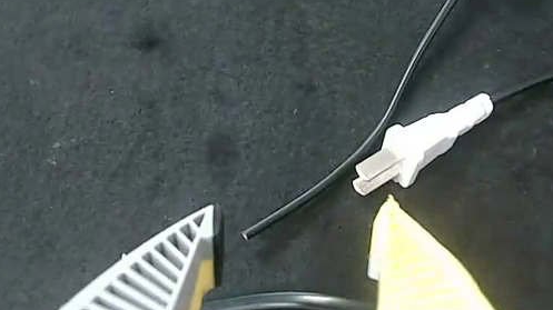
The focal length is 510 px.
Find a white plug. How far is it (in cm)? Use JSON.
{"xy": [411, 146], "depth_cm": 16.0}
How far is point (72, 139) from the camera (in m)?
0.20
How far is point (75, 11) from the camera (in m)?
0.23
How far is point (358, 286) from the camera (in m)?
0.16
